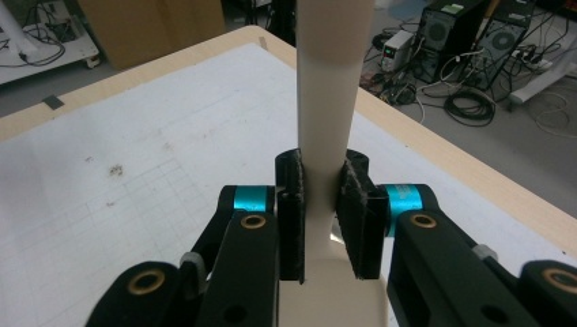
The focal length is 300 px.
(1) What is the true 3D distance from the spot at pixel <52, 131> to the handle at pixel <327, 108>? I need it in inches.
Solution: 21.1 inches.
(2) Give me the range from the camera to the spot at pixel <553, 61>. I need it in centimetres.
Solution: 160.8 centimetres.
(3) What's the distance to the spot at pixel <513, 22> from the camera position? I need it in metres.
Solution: 1.276 metres.
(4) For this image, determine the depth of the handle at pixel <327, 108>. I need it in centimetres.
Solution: 7.7 centimetres.
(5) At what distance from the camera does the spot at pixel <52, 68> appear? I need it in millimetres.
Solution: 1779 millimetres.
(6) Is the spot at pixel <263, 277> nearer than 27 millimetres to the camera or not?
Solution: No.
